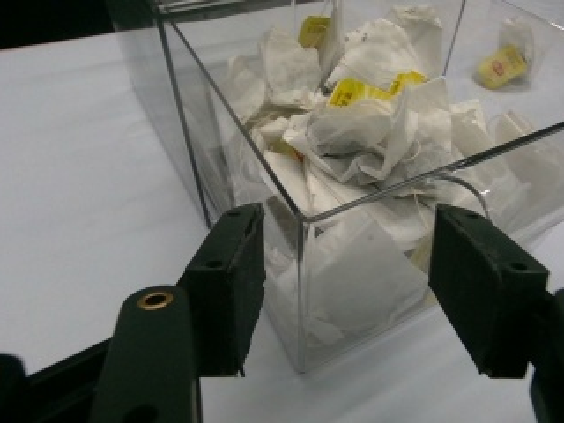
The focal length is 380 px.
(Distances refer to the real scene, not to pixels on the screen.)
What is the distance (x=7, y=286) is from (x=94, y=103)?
171 millimetres

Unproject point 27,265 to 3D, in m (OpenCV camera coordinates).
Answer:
(-0.128, 0.027, 0.203)

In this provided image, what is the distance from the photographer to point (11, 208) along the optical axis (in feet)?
0.76

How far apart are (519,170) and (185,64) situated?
4.61 inches

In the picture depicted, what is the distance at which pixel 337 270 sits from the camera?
90mm

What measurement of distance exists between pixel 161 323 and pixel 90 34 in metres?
1.81

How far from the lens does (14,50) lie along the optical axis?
1.264 ft

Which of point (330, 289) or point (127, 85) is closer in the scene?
point (330, 289)

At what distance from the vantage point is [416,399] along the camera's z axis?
5.82 inches

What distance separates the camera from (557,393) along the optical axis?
0.193 feet

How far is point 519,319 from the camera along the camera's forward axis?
67 mm

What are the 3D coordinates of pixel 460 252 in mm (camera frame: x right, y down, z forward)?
(39, 9, 80)

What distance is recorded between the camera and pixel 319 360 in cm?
15.4

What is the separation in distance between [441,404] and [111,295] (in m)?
0.15

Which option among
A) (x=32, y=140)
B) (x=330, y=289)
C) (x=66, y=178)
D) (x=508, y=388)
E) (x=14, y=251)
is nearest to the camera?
(x=330, y=289)

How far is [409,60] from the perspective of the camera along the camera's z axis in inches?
7.61

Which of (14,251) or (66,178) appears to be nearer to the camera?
(14,251)
